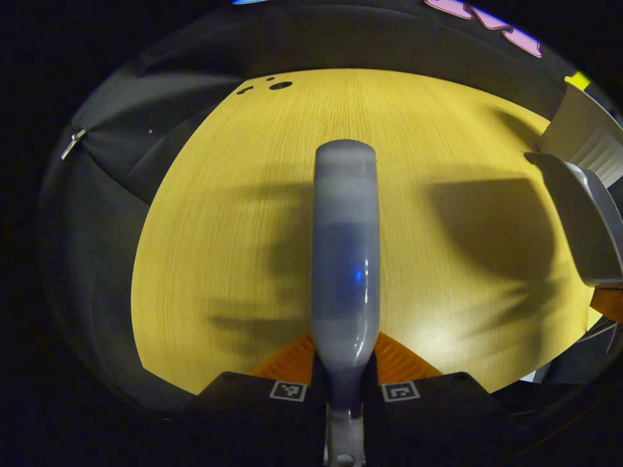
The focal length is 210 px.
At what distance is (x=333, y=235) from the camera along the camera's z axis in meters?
0.103

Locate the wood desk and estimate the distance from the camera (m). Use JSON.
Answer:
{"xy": [424, 129], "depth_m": 0.217}

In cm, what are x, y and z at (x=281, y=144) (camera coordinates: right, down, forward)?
(-4.1, -12.6, 23.9)

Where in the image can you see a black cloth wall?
(346,39)

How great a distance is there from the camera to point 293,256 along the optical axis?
182mm

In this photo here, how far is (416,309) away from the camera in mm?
145

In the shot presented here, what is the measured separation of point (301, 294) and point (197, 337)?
0.131m

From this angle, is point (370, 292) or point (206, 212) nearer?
point (370, 292)

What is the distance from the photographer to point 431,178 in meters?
0.189

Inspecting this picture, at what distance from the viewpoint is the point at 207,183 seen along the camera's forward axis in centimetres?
23.4

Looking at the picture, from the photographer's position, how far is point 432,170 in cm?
19.1

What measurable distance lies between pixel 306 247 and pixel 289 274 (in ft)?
0.100

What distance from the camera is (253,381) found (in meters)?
0.067

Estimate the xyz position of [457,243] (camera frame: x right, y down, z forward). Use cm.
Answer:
(13.5, 1.0, 15.8)

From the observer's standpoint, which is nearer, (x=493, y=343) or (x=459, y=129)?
(x=493, y=343)

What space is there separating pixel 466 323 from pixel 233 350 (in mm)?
216

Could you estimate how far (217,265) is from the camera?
7.58 inches

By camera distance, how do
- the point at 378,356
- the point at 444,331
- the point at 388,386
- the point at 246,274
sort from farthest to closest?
the point at 246,274 → the point at 444,331 → the point at 378,356 → the point at 388,386

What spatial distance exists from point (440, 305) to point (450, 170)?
16.8 cm

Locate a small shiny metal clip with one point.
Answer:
(72, 144)
